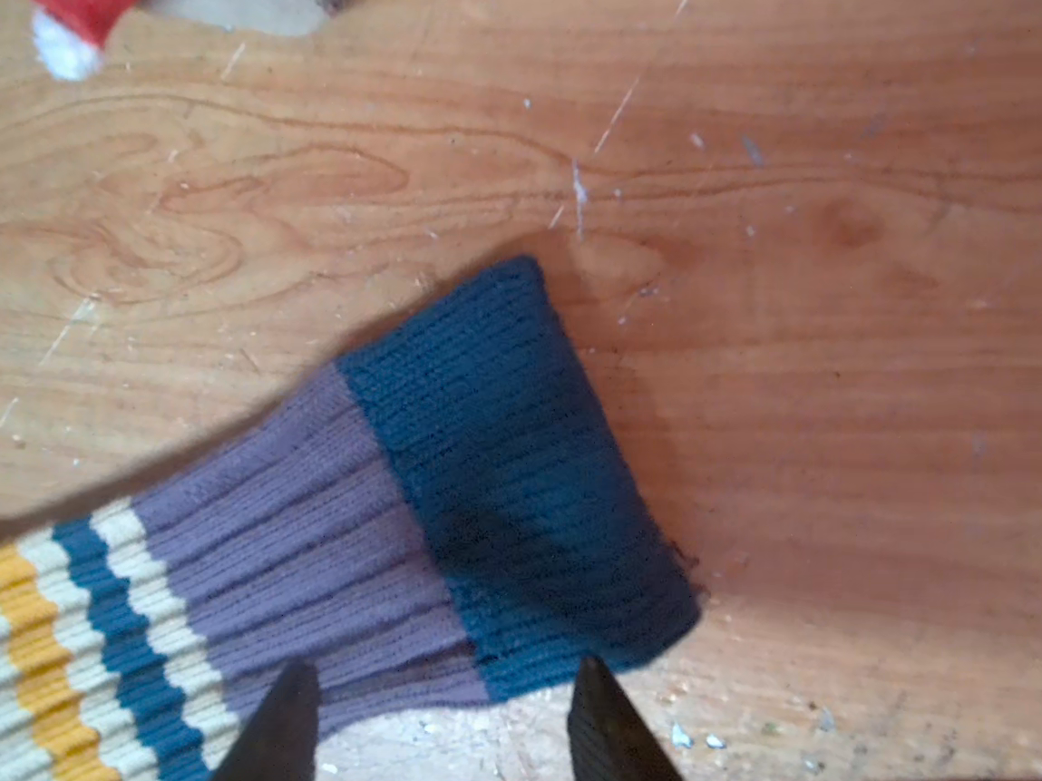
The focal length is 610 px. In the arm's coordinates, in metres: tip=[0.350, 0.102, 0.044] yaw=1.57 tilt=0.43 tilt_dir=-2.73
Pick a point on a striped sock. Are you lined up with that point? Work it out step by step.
Striped sock: pixel (419, 538)
Spot straight below the gripper: (474, 613)
Gap right in the picture ≈ -0.012 m
Gap up in the picture ≈ 0.014 m
Picture right, in the arm's axes = (cos(yaw), sin(yaw)) = (cos(1.57), sin(1.57)) = (0.001, 1.000)
Picture up, in the arm's axes = (-sin(yaw), cos(yaw)) = (-1.000, 0.001)
Move = gap right × picture right + gap up × picture up = -0.012 × (0.001, 1.000) + 0.014 × (-1.000, 0.001) = (-0.014, -0.012) m
Target = tip + move = (0.350, 0.102) + (-0.014, -0.012) = (0.336, 0.090) m
Length of the move = √((-0.014)² + (-0.012)²) = 0.018 m
Lined up (within 0.02 m)? 0.018 < 0.02, so yes
